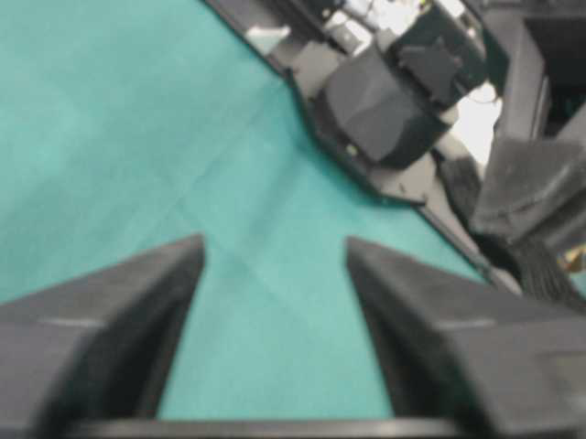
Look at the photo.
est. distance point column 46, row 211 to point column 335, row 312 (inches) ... 8.7
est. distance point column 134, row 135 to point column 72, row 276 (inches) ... 5.1
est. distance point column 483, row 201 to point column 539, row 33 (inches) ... 2.7
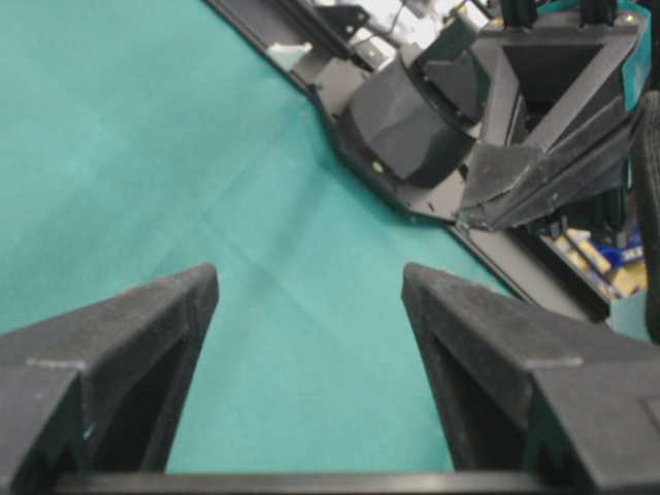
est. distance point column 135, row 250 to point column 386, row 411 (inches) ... 8.0
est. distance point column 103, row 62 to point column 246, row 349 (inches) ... 9.2
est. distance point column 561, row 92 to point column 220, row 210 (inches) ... 10.7
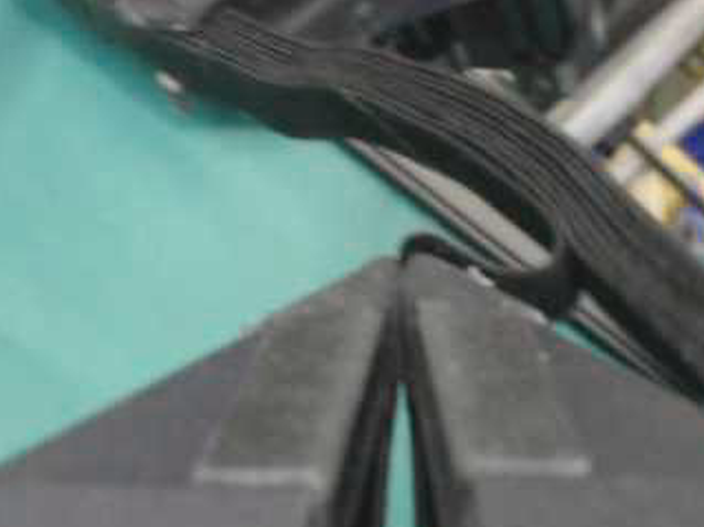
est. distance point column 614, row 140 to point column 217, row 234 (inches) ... 113.8
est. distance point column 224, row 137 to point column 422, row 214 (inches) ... 5.4
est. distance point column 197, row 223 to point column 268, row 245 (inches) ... 1.6
